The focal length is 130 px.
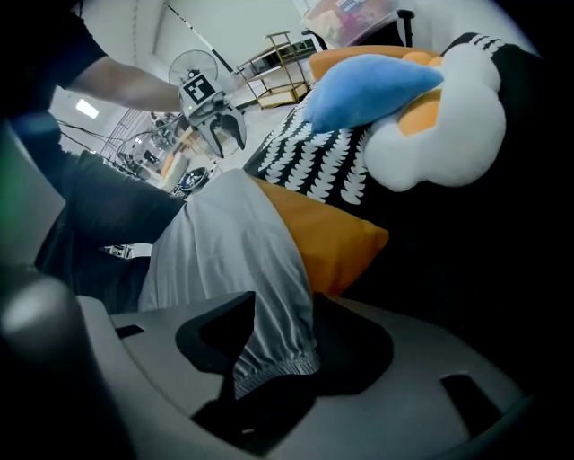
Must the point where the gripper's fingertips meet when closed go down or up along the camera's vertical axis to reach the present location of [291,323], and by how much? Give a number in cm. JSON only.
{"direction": "down", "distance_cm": 4.6}

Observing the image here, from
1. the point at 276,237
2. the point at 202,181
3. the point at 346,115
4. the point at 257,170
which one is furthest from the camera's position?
the point at 202,181

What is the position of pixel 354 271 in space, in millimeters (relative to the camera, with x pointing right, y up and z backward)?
(76, -48, -139)

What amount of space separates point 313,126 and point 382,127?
14.4 cm

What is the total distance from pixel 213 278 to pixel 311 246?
0.418 feet

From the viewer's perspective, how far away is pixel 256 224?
17.2 cm

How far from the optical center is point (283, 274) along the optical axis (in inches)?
5.44

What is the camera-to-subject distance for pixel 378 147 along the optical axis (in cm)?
20.0

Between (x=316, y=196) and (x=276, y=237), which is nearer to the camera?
(x=276, y=237)

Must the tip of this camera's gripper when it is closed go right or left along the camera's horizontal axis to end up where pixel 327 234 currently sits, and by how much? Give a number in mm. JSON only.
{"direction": "right", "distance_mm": 53}

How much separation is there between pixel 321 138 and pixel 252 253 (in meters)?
0.332

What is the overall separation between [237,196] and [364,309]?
22.3 cm

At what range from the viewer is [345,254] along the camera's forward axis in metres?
0.139

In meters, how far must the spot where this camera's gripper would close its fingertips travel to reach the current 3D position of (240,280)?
0.059

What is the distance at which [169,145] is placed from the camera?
7.331 ft

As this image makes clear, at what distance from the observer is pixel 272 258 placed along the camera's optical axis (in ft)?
0.484

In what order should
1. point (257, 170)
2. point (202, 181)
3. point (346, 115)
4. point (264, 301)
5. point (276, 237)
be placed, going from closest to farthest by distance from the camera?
point (264, 301), point (276, 237), point (346, 115), point (257, 170), point (202, 181)

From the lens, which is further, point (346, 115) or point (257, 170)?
point (257, 170)

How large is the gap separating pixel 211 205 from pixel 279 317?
0.211m

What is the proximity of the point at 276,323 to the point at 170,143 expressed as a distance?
153.27 inches

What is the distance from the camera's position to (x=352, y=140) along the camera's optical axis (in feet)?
0.852

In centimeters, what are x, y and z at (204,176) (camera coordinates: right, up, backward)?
(-89.8, 56.5, -129.2)

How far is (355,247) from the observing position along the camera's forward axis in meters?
0.141

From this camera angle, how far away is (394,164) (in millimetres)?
176

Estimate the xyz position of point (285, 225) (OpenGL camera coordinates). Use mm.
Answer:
(-1, 4, -165)

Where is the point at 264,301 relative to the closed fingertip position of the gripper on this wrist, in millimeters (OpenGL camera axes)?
(-17, -23, -24)

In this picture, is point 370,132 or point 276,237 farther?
point 370,132
